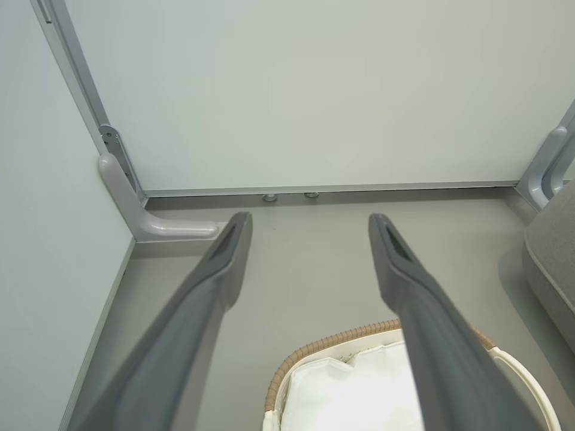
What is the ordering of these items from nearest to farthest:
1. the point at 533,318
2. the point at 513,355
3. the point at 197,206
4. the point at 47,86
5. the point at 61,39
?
1. the point at 47,86
2. the point at 61,39
3. the point at 513,355
4. the point at 533,318
5. the point at 197,206

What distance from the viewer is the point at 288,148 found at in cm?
60.6

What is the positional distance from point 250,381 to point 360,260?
31.7 cm

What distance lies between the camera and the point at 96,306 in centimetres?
44.2

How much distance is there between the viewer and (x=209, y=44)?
45.8 centimetres

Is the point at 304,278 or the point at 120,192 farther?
the point at 304,278

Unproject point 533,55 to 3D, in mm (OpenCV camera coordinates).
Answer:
(464, -301, 501)

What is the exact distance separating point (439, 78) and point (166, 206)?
2.171 ft

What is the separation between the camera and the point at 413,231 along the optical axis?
27.26 inches

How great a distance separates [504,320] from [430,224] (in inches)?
10.19

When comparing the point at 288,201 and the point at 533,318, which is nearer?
the point at 533,318

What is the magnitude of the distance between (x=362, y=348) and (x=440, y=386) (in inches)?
14.42

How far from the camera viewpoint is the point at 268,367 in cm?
48.2

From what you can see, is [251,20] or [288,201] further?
[288,201]

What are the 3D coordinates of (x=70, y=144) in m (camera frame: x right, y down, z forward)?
(-0.283, -0.093, 0.385)

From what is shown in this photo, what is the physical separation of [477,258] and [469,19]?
480mm

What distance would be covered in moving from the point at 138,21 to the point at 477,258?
2.575ft

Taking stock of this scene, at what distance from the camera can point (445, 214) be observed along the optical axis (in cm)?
73.5

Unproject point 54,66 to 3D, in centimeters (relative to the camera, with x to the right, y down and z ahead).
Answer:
(-28.3, -18.1, 35.1)

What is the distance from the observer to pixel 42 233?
33.8 centimetres

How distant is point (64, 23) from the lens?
417mm

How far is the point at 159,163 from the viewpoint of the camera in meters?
0.61

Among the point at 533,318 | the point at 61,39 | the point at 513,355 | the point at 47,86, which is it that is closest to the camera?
the point at 47,86
